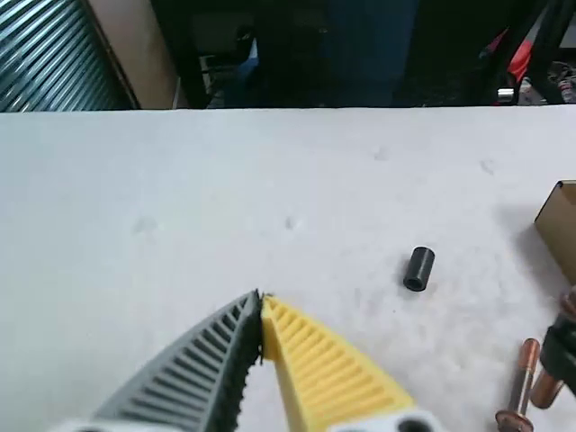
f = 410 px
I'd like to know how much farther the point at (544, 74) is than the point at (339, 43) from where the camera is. 119.2 cm.
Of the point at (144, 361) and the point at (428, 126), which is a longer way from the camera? The point at (428, 126).
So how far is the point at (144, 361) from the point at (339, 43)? 41.6 cm.
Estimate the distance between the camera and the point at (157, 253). 34.8 cm.
